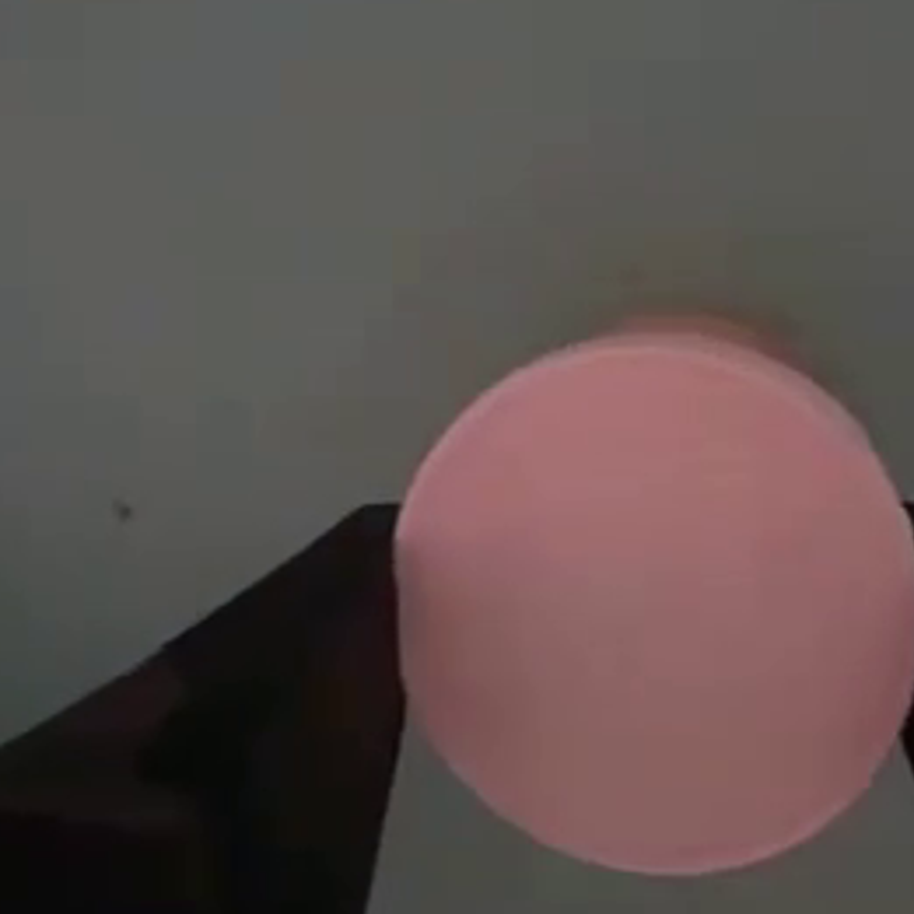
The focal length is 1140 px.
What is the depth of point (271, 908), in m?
0.07
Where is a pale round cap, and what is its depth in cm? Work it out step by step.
Pixel: (660, 597)
Endpoints: (660, 334), (660, 873)
Size in pixels = 873 - 334 = 539 px
Physical size ≈ 4.7 cm
Distance from the camera = focal length * physical size / size in pixels = 1140 * 4.7 / 539 = 9.9 cm
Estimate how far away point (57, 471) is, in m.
0.17
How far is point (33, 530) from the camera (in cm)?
17.6
